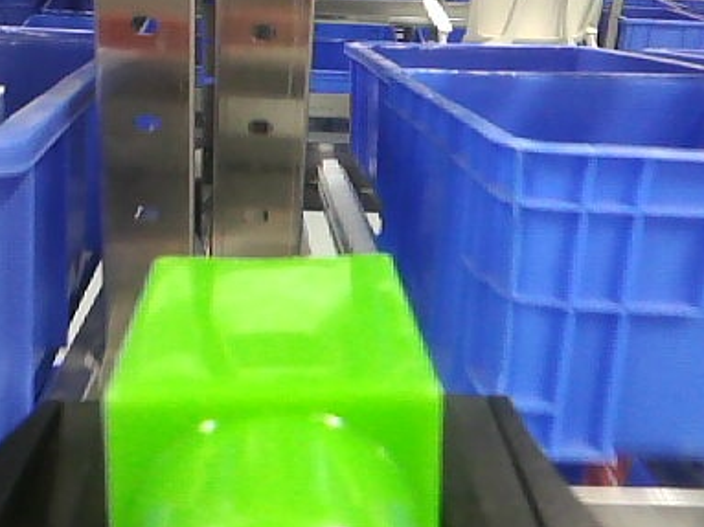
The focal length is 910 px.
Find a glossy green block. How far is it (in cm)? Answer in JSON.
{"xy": [272, 401], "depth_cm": 9.0}
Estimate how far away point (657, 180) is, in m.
0.411
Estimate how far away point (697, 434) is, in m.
0.465
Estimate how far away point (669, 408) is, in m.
0.459
